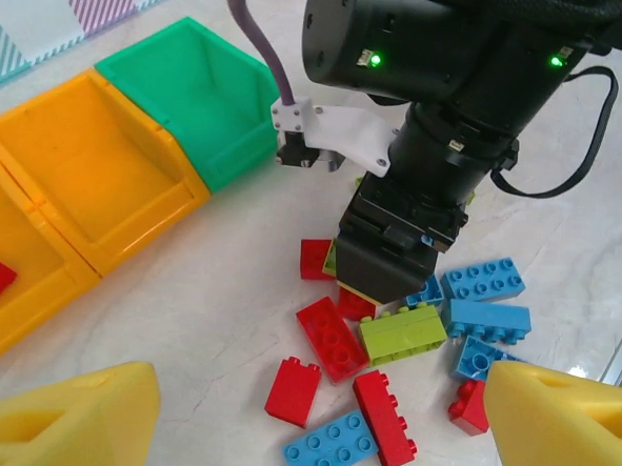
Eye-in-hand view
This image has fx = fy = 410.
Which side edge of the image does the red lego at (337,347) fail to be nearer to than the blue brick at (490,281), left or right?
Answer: Right
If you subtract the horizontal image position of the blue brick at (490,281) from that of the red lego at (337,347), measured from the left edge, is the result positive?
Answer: No
